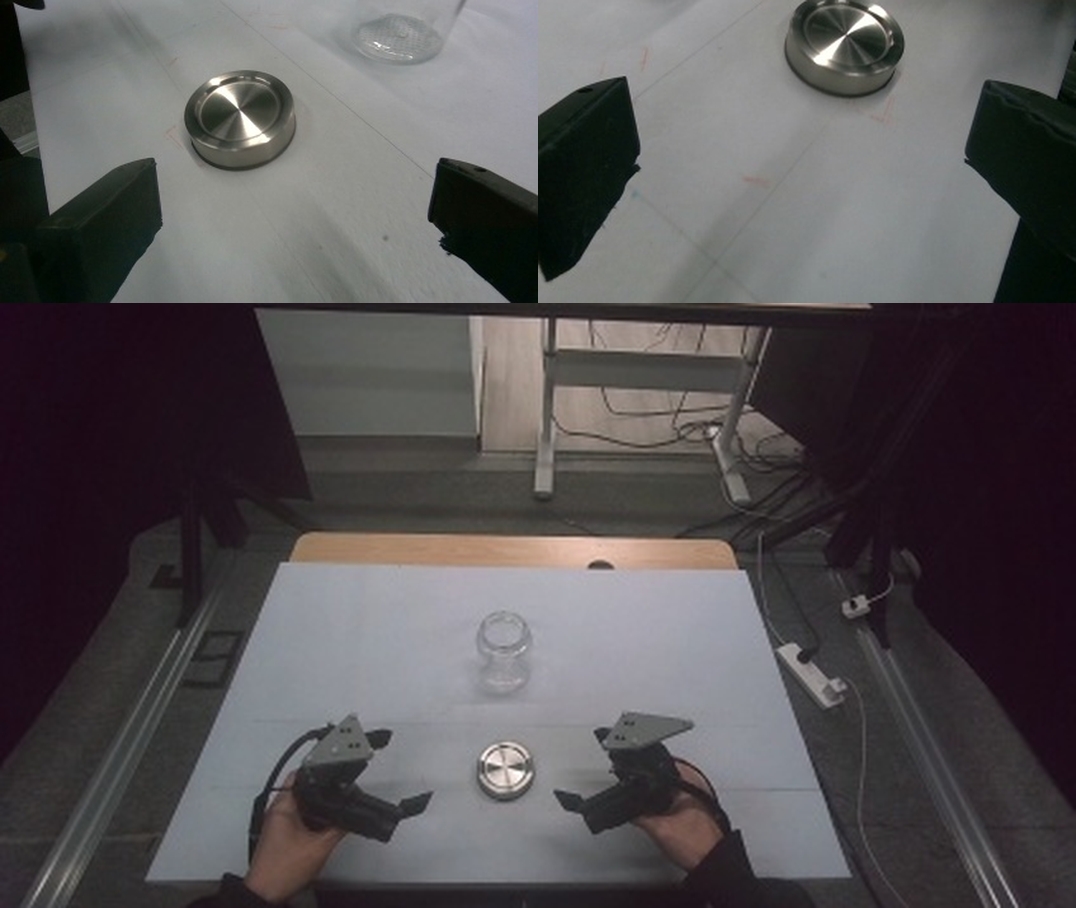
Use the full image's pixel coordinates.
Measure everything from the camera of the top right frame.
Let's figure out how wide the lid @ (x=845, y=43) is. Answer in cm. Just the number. 6.9
